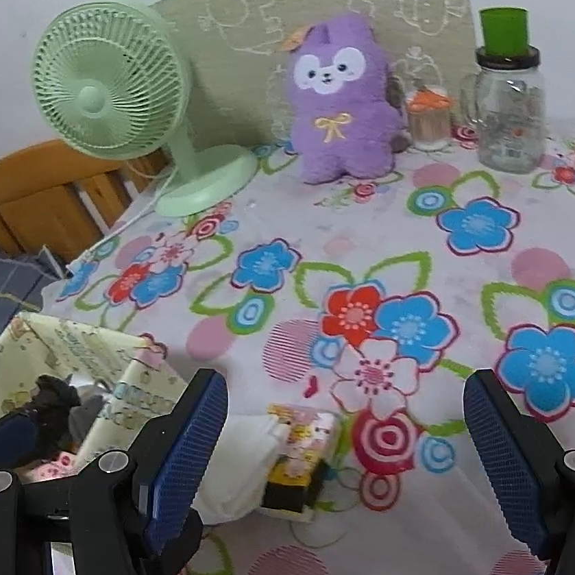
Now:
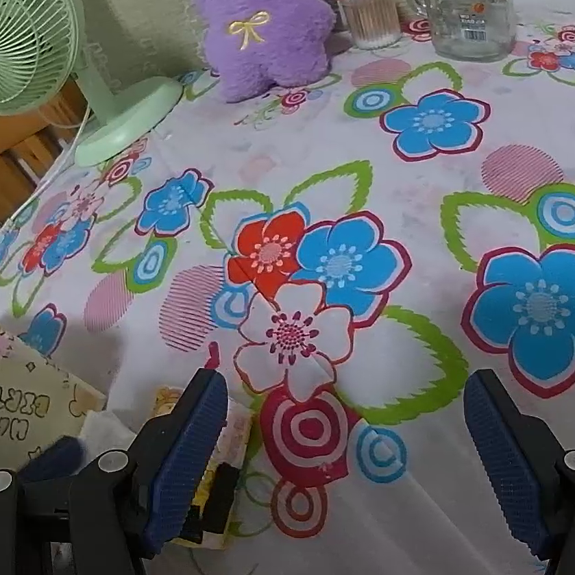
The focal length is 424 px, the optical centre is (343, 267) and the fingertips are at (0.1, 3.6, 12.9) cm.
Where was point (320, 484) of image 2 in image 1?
[396, 473]
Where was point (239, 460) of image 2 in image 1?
[330, 458]
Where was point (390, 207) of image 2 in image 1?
[445, 289]
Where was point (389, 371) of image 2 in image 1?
[444, 401]
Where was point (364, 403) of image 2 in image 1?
[427, 421]
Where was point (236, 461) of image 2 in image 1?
[328, 459]
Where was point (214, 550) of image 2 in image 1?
[308, 523]
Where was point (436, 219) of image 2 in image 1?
[477, 301]
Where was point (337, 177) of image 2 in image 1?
[405, 263]
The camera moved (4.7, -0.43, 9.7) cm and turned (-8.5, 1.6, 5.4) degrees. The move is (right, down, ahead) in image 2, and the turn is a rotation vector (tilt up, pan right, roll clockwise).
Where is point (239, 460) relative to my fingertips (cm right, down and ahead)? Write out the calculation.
Match in image 1: (330, 458)
Lens distortion: too large to triangulate
Depth ~ 18.2 cm
Right of the camera ~ -5.0 cm
Down from the camera ~ 9.1 cm
From the fingertips = (right, down, depth) - fingertips = (-5.0, 9.1, 18.2) - (0.1, 3.6, 12.9) = (-5.1, 5.5, 5.3) cm
Between the fingers? no
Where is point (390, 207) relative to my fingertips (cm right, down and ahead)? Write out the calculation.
Match in image 1: (445, 289)
Lens distortion: small
Without the rotation = (445, 289) rotated by (8.5, -1.6, -5.4) degrees = (432, 217)
Shift in x = 432 - 390 = 42 px
Pixels from centre = 432 - 343 = 89 px
Depth = (focal length * move right - pixels from centre * move ahead) / shift = (424 * 4.7 - 89 * 9.7) / 42 = (1992.8 - 863.3) / 42 = 1129.5 / 42 = 26.9 cm
Right of the camera = (x - centre x) * depth / focal length = (390 - 343) * 26.9 / 424 = 3.0 cm
Down from the camera = (y - centre y) * depth / focal length = (207 - 267) * 26.9 / 424 = -3.8 cm
From the fingertips = (right, down, depth) - fingertips = (3.0, -3.8, 26.9) - (0.1, 3.6, 12.9) = (2.9, -7.4, 14.0) cm
Between the fingers? no
